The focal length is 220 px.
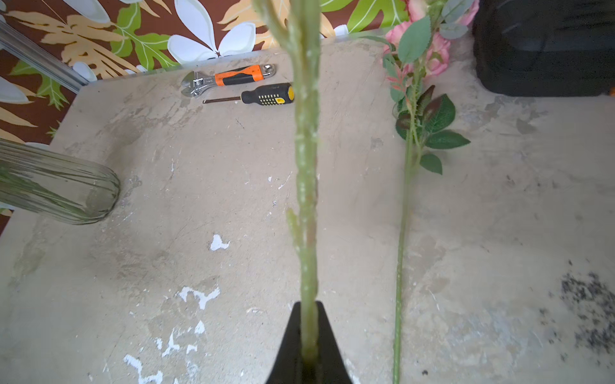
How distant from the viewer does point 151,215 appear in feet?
1.164

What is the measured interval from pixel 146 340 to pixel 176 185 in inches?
8.20

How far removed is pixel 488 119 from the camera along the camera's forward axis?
25.0 centimetres

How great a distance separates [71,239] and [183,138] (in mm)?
269

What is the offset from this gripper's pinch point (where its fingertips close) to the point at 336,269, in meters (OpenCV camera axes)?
(0.034, 0.032, 0.151)

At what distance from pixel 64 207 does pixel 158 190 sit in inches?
5.28

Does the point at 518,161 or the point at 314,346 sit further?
the point at 518,161

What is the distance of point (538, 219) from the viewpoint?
207 mm

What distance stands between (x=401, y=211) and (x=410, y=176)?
0.041m

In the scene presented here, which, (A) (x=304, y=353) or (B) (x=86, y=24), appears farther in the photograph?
(B) (x=86, y=24)

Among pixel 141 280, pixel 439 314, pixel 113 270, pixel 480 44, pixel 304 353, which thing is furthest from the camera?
pixel 113 270

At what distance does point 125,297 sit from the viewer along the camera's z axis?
12.58 inches

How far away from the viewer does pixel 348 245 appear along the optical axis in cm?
25.0

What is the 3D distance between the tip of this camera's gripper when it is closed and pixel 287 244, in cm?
17.9

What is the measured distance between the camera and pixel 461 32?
239 millimetres

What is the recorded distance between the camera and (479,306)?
0.200 m

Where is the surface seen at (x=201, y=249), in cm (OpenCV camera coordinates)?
(-14.8, 7.7, 30.6)

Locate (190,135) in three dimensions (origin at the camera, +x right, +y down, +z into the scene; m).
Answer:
(-0.210, -0.094, 0.389)

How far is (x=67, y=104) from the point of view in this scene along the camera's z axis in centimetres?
60.4

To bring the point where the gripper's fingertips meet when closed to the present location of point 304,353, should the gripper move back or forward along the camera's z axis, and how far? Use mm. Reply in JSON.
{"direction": "back", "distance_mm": 28}

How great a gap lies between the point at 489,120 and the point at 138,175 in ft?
1.779

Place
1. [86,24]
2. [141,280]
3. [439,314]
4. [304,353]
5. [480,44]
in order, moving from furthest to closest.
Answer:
[86,24] > [141,280] > [480,44] > [439,314] > [304,353]

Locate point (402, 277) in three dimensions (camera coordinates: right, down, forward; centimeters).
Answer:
(10.0, 8.4, 22.5)

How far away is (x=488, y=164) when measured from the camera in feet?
0.772

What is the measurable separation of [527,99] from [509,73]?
46 millimetres

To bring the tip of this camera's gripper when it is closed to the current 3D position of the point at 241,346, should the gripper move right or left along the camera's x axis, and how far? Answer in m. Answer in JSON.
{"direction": "left", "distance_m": 0.075}
